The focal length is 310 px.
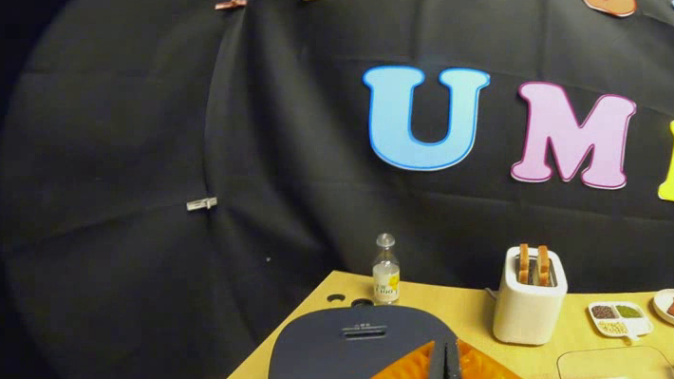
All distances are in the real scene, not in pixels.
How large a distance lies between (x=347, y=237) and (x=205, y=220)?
0.486 metres

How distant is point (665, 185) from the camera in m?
0.425

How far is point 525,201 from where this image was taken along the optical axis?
0.671 metres

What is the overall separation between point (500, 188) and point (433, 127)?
25.3cm

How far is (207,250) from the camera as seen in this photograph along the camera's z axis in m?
0.945

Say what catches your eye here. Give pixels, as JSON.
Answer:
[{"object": "rice cooker", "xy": [350, 347]}]

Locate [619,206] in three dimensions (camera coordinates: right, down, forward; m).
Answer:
(0.746, 0.043, 0.554)

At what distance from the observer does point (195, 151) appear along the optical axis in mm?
903

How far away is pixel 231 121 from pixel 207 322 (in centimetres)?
74.1

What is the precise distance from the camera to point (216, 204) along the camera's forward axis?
3.164ft

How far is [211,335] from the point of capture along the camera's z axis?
885 millimetres

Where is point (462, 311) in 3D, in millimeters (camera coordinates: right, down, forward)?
(276, 327, 613)

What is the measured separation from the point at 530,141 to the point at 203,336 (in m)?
1.208

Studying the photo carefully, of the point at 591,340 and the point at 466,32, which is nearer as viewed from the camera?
the point at 591,340

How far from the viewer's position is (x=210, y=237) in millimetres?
961

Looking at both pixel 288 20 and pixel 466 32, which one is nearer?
pixel 466 32

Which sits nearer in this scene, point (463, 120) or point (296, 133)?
point (463, 120)

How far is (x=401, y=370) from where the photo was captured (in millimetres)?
108
